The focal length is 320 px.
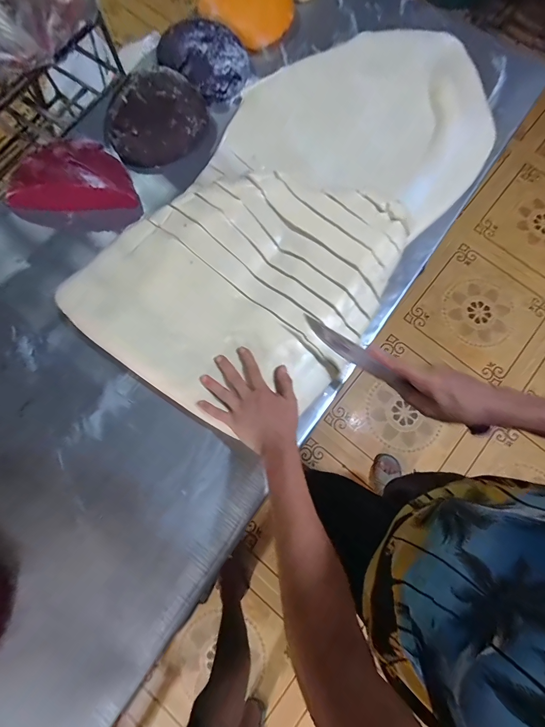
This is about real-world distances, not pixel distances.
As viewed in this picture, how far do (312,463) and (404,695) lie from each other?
3.073 ft

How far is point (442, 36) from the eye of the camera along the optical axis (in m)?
0.680

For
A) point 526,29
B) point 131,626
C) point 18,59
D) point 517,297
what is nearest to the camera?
point 131,626

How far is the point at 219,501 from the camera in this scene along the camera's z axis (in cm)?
54.7

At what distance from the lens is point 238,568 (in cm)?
123.4

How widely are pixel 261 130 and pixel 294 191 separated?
155 mm

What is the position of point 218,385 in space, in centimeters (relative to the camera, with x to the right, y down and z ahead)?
(-9.1, 3.8, 53.9)

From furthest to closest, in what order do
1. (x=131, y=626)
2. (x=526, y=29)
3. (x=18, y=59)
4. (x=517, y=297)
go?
(x=526, y=29) → (x=517, y=297) → (x=18, y=59) → (x=131, y=626)

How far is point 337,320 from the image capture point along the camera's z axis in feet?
1.887

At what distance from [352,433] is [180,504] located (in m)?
0.956

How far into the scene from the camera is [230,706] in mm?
779

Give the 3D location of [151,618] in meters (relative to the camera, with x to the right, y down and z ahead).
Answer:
(-0.187, 0.395, 0.497)

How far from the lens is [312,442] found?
1351 mm

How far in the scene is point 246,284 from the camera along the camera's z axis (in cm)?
59.3

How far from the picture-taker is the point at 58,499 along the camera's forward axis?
53.7 cm

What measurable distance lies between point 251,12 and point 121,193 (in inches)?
20.47

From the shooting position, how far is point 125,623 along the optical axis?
492mm

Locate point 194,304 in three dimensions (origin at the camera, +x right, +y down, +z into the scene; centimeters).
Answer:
(-14.5, -11.0, 59.7)

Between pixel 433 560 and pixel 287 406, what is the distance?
276 millimetres

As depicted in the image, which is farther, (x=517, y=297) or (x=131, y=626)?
(x=517, y=297)

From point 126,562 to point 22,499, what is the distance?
0.201 metres

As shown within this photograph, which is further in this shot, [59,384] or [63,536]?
[59,384]
